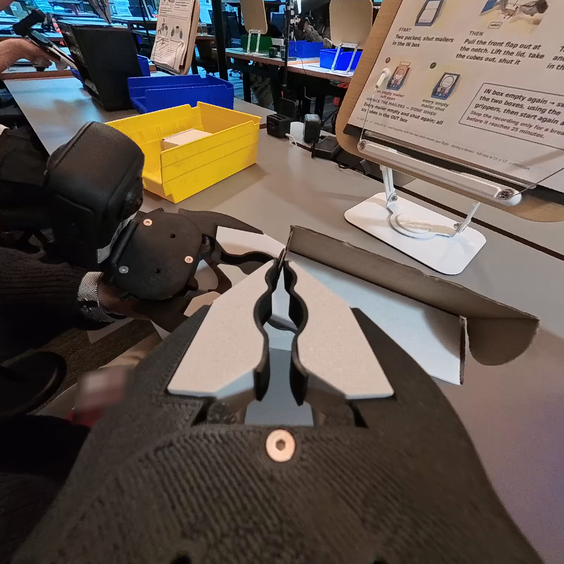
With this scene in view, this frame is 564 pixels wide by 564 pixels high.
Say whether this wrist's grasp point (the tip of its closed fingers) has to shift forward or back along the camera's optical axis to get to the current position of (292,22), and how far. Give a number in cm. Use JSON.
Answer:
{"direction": "forward", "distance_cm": 165.7}

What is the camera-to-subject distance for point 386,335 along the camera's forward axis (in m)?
0.082

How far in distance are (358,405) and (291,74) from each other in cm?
266.0

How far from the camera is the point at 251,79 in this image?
286.7 centimetres

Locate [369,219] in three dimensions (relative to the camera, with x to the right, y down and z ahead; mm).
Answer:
(170, -122, 463)

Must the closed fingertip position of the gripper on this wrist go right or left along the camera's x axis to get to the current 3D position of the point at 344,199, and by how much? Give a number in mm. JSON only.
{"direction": "right", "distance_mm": 137}

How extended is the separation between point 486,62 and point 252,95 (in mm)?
3646

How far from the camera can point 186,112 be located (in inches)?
23.89

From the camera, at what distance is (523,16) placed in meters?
0.241

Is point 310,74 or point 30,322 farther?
point 310,74

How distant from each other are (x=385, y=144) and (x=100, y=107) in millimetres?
1095

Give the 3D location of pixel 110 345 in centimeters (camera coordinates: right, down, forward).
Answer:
(-75.5, 27.9, 103.9)

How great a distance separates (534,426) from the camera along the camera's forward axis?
0.236 meters

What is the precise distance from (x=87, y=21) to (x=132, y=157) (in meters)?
1.169

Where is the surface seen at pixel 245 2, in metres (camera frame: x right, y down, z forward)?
(-0.317, -2.436, 2.065)

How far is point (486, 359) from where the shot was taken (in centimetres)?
17.3

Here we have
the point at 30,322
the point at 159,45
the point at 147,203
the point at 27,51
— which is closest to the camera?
the point at 30,322

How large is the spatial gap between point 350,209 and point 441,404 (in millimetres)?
469

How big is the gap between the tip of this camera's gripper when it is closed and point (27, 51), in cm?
139.2

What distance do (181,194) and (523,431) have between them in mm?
601

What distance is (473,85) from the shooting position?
10.65 inches

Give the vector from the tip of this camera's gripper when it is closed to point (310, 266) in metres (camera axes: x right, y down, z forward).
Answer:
(0.022, 0.003, 0.030)

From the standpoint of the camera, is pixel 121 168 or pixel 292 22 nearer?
pixel 121 168

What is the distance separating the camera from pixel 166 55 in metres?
0.982

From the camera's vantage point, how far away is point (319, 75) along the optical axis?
1.745 m

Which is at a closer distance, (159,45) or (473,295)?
(473,295)

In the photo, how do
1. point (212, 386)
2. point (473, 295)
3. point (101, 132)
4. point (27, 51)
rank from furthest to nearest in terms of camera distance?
point (27, 51) > point (473, 295) > point (101, 132) > point (212, 386)
